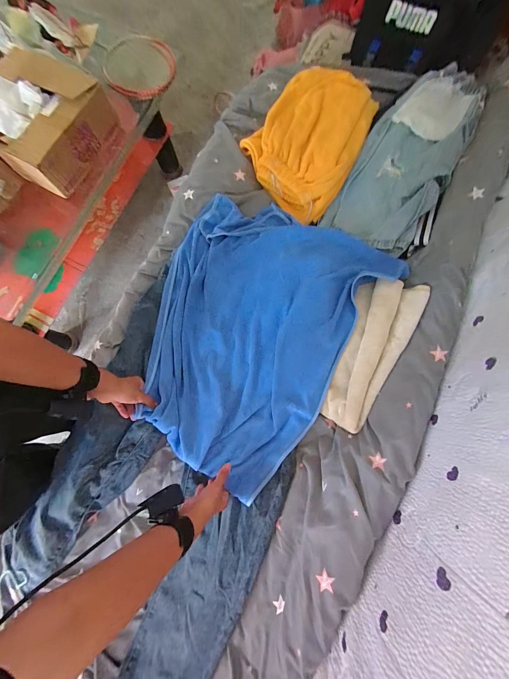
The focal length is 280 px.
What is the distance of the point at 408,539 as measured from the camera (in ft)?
1.451

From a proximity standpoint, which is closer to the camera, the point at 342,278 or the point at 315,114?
the point at 342,278

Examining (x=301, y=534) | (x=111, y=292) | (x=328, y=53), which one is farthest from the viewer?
(x=111, y=292)

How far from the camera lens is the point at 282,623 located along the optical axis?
51.9 cm

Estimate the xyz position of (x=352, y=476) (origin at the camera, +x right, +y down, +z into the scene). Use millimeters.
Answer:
(182, 255, 522)

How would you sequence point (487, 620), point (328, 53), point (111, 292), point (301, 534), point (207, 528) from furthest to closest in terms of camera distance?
point (111, 292), point (328, 53), point (207, 528), point (301, 534), point (487, 620)

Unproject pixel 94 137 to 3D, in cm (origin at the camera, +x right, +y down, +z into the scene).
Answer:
(-44.2, -55.7, 77.5)

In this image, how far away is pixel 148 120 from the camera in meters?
1.004

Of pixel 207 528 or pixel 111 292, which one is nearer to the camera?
pixel 207 528

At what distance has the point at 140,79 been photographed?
36.60 inches

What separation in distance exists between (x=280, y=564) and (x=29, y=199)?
131.2cm

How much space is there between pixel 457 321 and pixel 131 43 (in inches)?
46.84

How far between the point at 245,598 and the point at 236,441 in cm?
28.4

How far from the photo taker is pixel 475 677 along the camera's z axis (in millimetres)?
294

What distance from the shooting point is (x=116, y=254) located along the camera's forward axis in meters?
1.269

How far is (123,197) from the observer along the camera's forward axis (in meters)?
1.150

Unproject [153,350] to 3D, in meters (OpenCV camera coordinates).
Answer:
(-0.233, 0.025, 0.648)

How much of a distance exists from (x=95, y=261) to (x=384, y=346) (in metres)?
1.207

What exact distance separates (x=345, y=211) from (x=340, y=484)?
613 millimetres

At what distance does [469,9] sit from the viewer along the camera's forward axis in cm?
68.8

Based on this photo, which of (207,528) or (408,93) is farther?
(408,93)

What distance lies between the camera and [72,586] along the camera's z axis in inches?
11.46

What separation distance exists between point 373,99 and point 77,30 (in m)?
0.856
